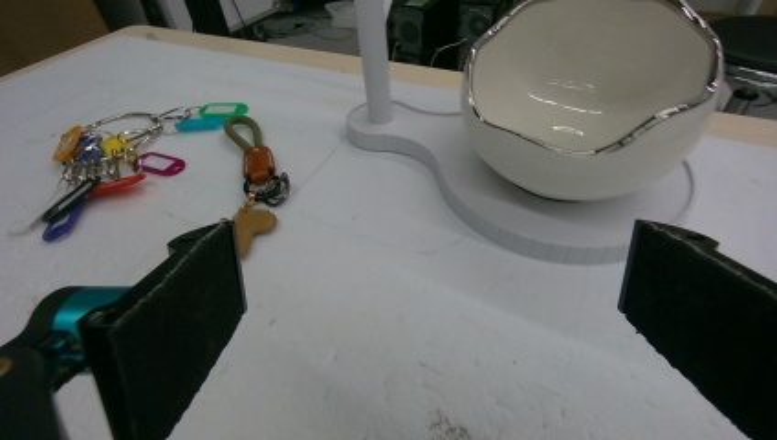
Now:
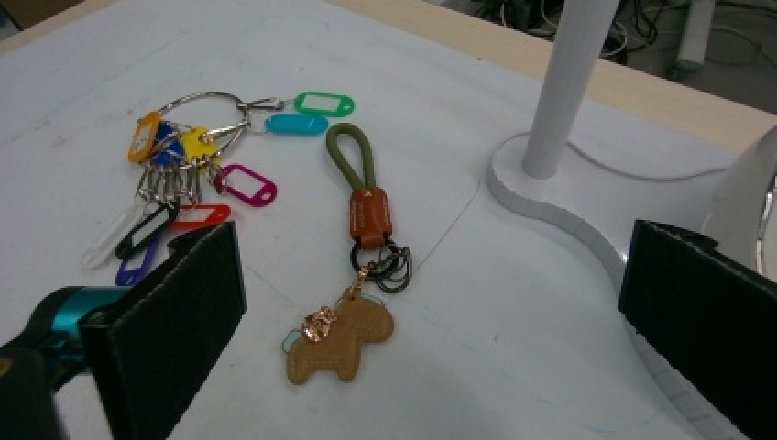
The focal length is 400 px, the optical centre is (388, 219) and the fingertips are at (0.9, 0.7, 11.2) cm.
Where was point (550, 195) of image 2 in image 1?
[389, 130]
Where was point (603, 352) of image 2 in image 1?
[428, 213]
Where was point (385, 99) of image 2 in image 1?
[272, 102]
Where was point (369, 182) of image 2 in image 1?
[257, 145]
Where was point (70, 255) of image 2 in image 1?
out of view
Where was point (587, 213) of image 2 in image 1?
[413, 136]
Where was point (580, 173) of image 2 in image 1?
[408, 117]
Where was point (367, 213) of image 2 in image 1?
[256, 160]
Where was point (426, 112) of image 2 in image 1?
[302, 105]
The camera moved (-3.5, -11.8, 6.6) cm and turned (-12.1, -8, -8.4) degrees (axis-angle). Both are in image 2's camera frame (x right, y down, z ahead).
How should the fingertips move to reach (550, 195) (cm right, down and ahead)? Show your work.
Same point in image 1: (389, 130)
Lens distortion: small
Corrected for the turn = (389, 130) rotated by (12.1, 8, 8.4) degrees = (468, 39)
Parallax in y = 39 - 195 = -156 px
Pixels from centre = 39 - 219 = -180 px
Depth = (focal length * move down - pixels from centre * move ahead) / parallax = (400 * (-11.8) - (-180) * 6.6) / (-156) = (-4720 - (-1188)) / (-156) = -3532 / (-156) = 22.6 cm
Right of the camera = (x - centre x) * depth / focal length = (550 - 388) * 22.6 / 400 = 9.2 cm
Down from the camera = (y - centre y) * depth / focal length = (195 - 219) * 22.6 / 400 = -1.4 cm
Offset = (right, down, depth) - fingertips = (9.2, -1.4, 22.6) - (0.9, 0.7, 11.2) = (8.3, -2.1, 11.4) cm
Is that point where the fingertips would close? no
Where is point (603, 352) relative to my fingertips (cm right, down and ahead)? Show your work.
Same point in image 1: (428, 213)
Lens distortion: small
Corrected for the turn = (428, 213) rotated by (12.1, 8, 8.4) degrees = (494, 136)
Parallax in y = 136 - 352 = -216 px
Pixels from centre = 136 - 219 = -83 px
Depth = (focal length * move down - pixels from centre * move ahead) / parallax = (400 * (-11.8) - (-83) * 6.6) / (-216) = (-4720 - (-547.8)) / (-216) = -4172.2 / (-216) = 19.3 cm
Right of the camera: about 10.5 cm
Down from the camera: about 6.5 cm
Offset = (right, down, depth) - fingertips = (10.5, 6.5, 19.3) - (0.9, 0.7, 11.2) = (9.6, 5.8, 8.1) cm
Is that point where the fingertips would close? no
